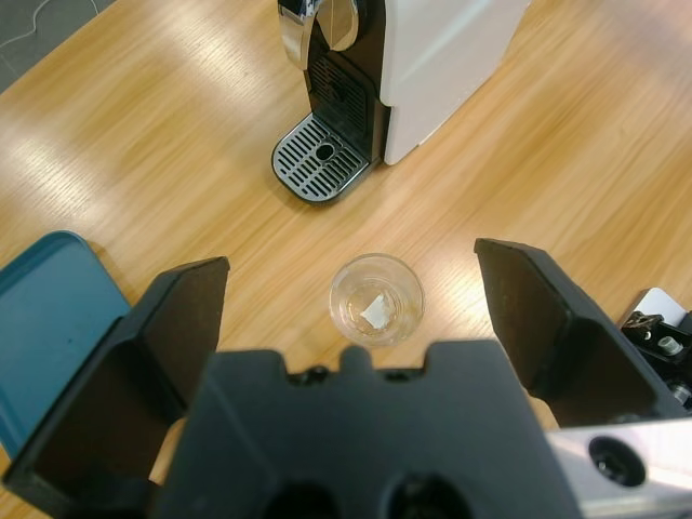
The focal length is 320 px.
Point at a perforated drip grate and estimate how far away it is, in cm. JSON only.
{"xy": [316, 164], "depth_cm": 32.1}
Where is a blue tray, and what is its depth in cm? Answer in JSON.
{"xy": [61, 300], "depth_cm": 32.2}
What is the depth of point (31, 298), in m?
0.323
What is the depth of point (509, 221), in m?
0.335
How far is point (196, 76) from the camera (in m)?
0.372
